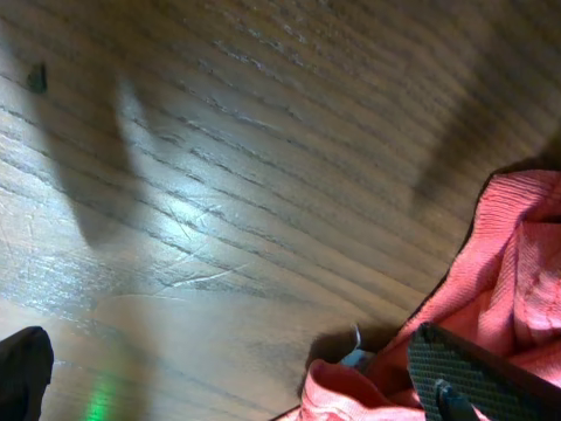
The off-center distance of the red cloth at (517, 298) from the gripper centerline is 0.084 metres right.
